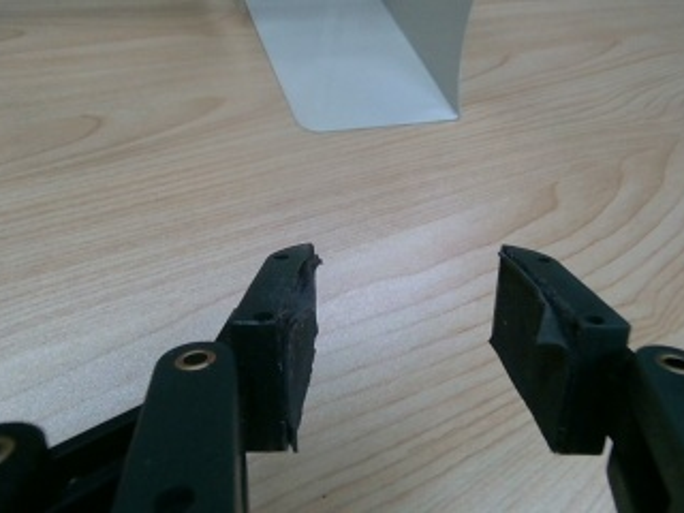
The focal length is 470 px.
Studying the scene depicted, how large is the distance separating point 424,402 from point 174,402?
106 millimetres

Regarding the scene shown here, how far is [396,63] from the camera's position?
25.2 cm

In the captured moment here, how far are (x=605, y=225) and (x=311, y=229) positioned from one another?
141 mm

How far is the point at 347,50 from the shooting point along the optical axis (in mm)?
250

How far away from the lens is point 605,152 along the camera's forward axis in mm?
246

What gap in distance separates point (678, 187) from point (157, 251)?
0.261m

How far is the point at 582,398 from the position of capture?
0.072m

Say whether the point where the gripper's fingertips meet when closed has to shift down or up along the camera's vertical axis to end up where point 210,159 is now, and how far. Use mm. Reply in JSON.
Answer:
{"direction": "up", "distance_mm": 47}

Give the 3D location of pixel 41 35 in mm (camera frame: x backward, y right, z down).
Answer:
(-212, -134, -99)

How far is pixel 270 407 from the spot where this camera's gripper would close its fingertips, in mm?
48

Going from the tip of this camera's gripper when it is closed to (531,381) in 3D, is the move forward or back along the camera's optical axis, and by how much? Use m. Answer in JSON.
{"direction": "back", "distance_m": 0.029}

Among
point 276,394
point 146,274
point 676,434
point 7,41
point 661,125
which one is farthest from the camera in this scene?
point 661,125

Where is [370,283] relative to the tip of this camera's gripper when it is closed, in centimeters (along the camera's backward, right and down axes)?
(-5.9, -0.4, 0.2)

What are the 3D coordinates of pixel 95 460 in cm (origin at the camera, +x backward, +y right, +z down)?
(-6.4, -3.3, 2.8)

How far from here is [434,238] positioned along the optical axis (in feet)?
0.621

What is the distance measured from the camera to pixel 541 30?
31.1cm

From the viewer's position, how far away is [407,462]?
139 millimetres

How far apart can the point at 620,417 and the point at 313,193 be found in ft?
0.468

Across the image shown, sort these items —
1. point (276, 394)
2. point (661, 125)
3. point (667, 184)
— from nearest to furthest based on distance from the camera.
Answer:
point (276, 394) → point (667, 184) → point (661, 125)

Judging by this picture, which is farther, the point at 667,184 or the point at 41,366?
the point at 667,184

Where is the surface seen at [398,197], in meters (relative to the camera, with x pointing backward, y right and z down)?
(-0.198, 0.024, -0.025)

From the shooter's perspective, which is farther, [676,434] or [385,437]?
[385,437]

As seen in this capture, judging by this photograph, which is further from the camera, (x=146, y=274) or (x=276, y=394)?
(x=146, y=274)

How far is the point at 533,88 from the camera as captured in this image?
26.8 centimetres

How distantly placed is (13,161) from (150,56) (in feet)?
0.263

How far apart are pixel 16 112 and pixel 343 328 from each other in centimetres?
15.3

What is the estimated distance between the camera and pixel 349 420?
14.3cm
